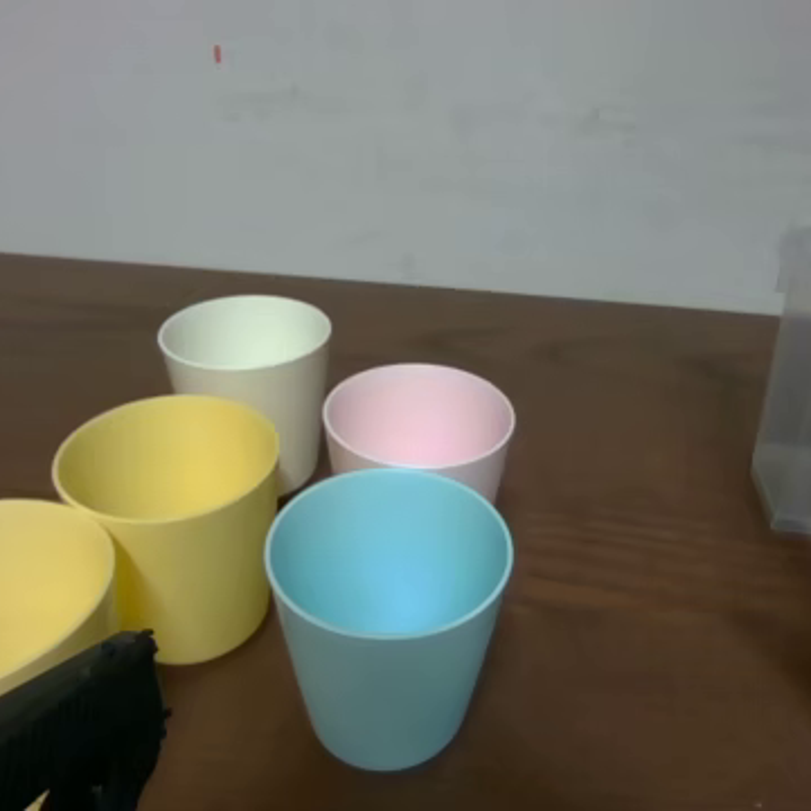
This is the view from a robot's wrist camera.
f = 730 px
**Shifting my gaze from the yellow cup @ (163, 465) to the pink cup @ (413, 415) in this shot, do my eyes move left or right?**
right

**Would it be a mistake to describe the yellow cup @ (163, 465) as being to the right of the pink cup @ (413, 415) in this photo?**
yes

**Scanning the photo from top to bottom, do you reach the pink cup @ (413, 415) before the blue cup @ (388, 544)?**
yes

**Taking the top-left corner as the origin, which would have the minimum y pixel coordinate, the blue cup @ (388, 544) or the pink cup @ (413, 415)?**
the pink cup

